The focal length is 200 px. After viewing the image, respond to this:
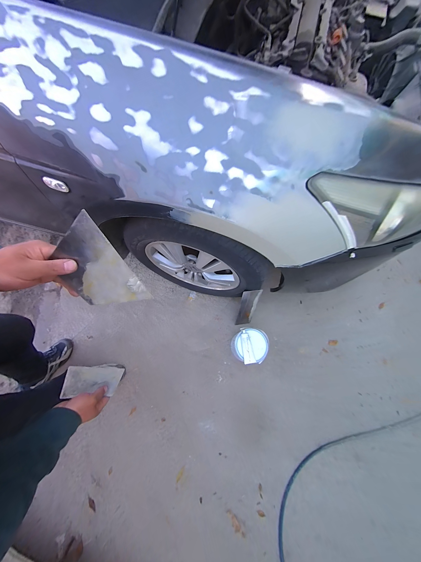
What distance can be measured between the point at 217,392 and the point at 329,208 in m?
0.96

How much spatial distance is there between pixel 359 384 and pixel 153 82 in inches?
57.70

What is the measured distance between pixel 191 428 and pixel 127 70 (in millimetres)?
1250

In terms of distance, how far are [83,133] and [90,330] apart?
97.6 cm

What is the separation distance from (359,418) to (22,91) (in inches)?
65.96

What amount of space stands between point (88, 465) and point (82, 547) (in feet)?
0.86

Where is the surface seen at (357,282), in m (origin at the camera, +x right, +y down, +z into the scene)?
(0.905, 0.007, 1.235)

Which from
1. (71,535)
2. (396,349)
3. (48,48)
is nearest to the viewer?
(48,48)

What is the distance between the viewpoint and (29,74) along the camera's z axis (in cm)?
38.3

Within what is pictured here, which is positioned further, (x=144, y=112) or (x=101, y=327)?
(x=101, y=327)

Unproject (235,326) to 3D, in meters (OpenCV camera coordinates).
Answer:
(0.144, 0.258, 1.138)

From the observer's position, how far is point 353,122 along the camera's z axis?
0.41 meters

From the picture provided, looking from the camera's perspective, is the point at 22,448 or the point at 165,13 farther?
the point at 165,13

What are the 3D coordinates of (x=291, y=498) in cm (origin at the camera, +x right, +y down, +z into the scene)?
(36.8, 98.6, 90.8)

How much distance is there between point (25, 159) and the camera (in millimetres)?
497

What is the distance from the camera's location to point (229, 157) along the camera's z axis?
1.358ft

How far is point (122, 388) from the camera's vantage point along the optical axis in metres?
1.00

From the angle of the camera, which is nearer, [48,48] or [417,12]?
[48,48]

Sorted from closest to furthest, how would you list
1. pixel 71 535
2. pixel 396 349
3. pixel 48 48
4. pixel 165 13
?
pixel 48 48 < pixel 165 13 < pixel 71 535 < pixel 396 349

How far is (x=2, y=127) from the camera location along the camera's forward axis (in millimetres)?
450

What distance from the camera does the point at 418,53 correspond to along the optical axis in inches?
31.47

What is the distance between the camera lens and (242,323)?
1.14 metres

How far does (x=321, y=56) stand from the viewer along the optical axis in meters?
0.60
